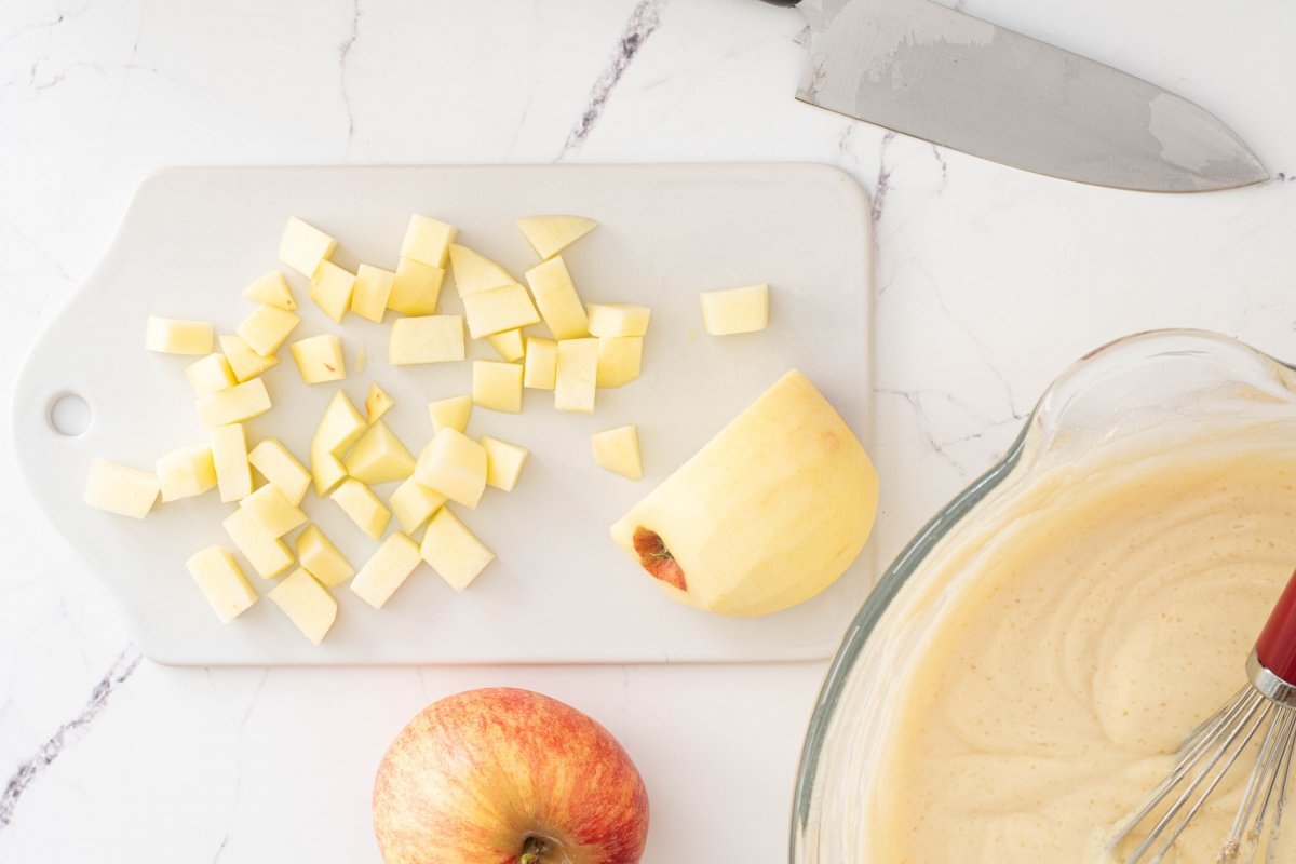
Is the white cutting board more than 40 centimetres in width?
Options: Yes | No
No

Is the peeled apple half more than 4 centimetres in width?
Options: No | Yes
Yes

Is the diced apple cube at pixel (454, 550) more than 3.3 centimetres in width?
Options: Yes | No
No

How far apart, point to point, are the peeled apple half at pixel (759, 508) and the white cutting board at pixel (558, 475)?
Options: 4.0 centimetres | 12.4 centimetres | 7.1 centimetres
7.1 centimetres

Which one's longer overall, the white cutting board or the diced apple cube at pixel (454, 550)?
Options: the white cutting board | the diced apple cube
the white cutting board

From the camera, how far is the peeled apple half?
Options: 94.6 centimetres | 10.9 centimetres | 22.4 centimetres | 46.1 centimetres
46.1 centimetres

